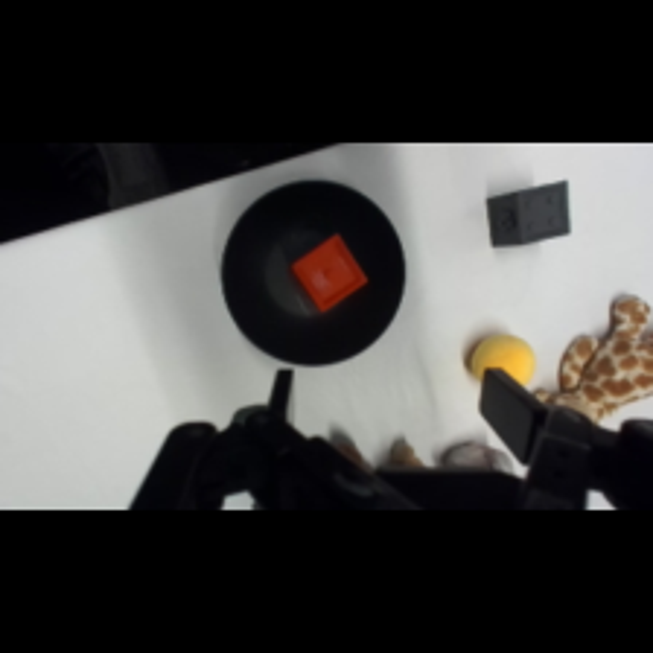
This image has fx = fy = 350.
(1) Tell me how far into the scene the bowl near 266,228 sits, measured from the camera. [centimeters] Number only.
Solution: 36.5
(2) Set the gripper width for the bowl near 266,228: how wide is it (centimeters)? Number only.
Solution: 17.5
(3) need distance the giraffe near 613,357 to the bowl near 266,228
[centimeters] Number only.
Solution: 43.3
